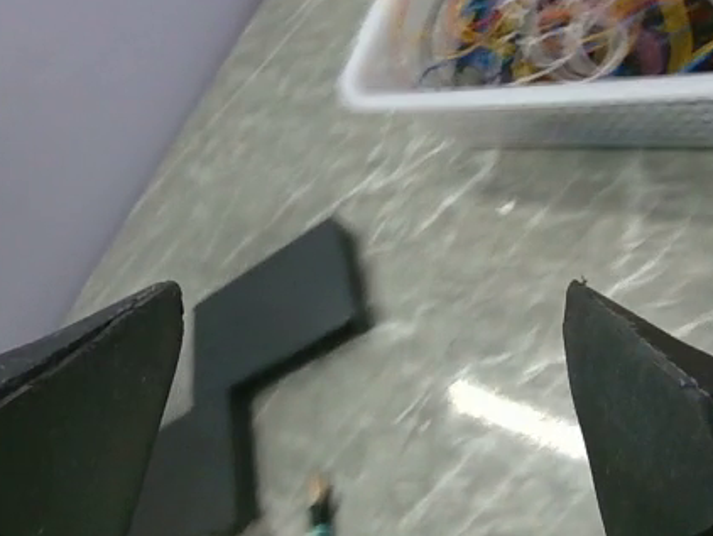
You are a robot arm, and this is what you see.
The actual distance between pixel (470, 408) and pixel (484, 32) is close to 24.2cm.
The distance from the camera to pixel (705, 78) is 28.8cm.
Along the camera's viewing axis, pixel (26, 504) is 9.3cm out.
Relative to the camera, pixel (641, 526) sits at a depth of 10.2cm.
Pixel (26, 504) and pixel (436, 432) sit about 34.5cm from each other.
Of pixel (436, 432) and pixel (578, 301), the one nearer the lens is pixel (578, 301).
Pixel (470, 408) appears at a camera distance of 41.1cm.
